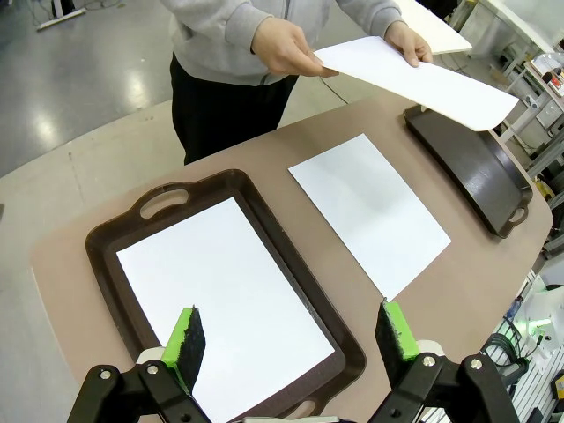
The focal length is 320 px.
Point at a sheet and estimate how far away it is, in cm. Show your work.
Pixel: (392, 235)
Edges: (328, 150), (419, 271)
Size in the image = √((419 - 328)² + (271 - 150)²) = 151 px
Physical size ≈ 29.4 cm
Depth = focal length × physical size / size in the image = 320 × 29.4 / 151 = 62.3 cm
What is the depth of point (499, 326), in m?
0.675
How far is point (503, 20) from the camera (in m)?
2.285
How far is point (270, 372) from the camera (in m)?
0.415
